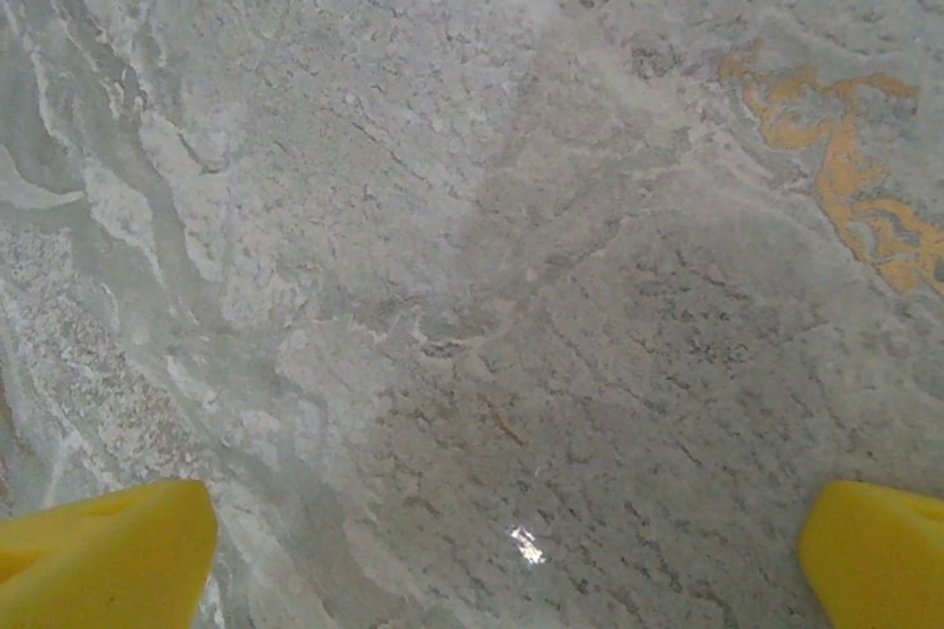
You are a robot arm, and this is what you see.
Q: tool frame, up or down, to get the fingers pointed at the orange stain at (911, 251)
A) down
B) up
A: B)
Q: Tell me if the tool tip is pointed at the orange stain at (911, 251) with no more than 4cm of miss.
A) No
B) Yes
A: A)
